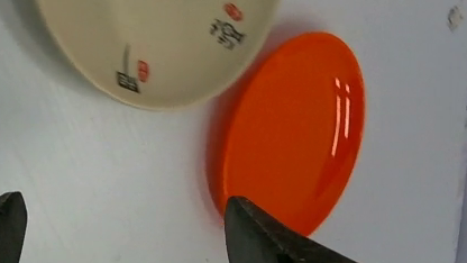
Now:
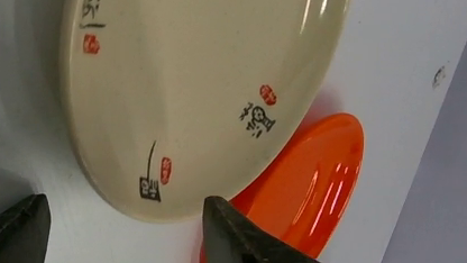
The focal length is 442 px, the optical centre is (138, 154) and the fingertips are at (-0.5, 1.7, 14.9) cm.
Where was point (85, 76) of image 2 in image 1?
out of view
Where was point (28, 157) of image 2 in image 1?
[14, 57]
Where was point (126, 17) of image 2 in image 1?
out of view
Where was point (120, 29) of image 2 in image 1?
out of view
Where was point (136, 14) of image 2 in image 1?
out of view
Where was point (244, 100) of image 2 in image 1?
[210, 17]
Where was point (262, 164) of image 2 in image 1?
[238, 69]
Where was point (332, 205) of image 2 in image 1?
[346, 122]
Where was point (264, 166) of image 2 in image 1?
[240, 71]
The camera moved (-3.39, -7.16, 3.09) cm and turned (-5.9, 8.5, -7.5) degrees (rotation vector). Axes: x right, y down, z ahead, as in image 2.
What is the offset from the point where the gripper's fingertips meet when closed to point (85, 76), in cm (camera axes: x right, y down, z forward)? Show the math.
Same point in image 1: out of view, so can't triangulate
Estimated depth ≈ 13.3 cm
Right of the camera = (x - centre x) · depth / focal length = (85 - 138) · 13.3 / 442 = -1.6 cm
Down from the camera = (y - centre y) · depth / focal length = (76 - 154) · 13.3 / 442 = -2.3 cm
Offset = (right, down, depth) - fingertips = (-1.6, -2.3, 13.3) - (-0.5, 1.7, 14.9) = (-1.1, -4.0, -1.6) cm
Between the fingers? no
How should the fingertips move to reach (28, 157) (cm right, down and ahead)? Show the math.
Same point in image 1: (14, 57)
Lens distortion: small
With the camera's turn undone = (14, 57) rotated by (5.9, -8.5, 7.5) degrees = (-47, -20)
Disparity in y = -20 - 157 = -177 px
Pixels from centre = -20 - 154 = -174 px
Depth = (focal length · move down - pixels from centre · move ahead) / disparity = (442 · (-7.16) - (-174) · 3.09) / (-177) = (-3164.72 - (-537.66)) / (-177) = -2627.06 / (-177) = 14.8 cm
Right of the camera = (x - centre x) · depth / focal length = (28 - 138) · 14.8 / 442 = -3.7 cm
Down from the camera = (y - centre y) · depth / focal length = (157 - 154) · 14.8 / 442 = 0.1 cm
Offset = (right, down, depth) - fingertips = (-3.7, 0.1, 14.8) - (-0.5, 1.7, 14.9) = (-3.2, -1.6, -0.1) cm
Between the fingers? maybe
